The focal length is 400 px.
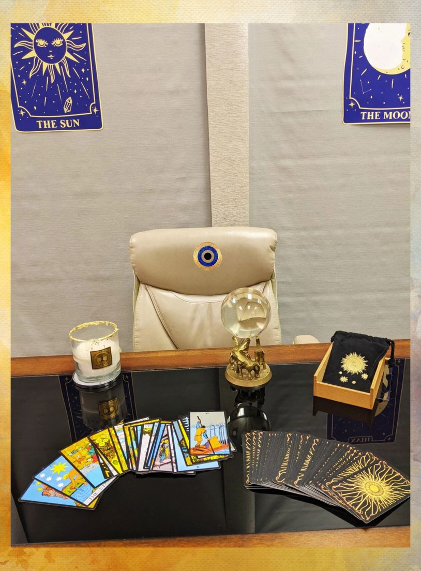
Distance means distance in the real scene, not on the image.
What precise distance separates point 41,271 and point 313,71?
1.87 meters

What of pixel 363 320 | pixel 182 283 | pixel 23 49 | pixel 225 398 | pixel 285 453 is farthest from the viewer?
pixel 363 320

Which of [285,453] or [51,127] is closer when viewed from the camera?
[285,453]

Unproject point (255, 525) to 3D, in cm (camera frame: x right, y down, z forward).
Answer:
(8, 44, 75)

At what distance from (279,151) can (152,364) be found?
1474 millimetres

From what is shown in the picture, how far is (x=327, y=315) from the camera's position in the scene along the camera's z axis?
2467 millimetres

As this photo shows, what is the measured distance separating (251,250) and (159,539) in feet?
3.75

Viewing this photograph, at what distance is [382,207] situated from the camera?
2350 mm

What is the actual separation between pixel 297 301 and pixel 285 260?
0.84 feet

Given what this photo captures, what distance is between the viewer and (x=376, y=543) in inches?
28.3

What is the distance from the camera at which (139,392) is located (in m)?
1.18

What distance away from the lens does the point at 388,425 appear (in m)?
1.01

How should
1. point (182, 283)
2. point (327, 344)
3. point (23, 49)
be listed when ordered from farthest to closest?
point (23, 49) → point (182, 283) → point (327, 344)

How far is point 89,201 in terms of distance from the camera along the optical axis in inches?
89.6

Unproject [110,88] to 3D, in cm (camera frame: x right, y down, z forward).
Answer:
(-53, -105, 215)

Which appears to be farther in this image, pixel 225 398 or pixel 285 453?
pixel 225 398

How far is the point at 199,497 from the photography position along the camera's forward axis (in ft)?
2.65

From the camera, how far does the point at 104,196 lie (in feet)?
7.45

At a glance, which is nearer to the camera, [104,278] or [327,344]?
[327,344]

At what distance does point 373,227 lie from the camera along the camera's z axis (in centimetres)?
237

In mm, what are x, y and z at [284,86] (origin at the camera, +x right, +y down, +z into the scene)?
(396, -1072, 2168)

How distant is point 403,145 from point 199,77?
1.19 m

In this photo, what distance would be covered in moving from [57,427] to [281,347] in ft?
2.53
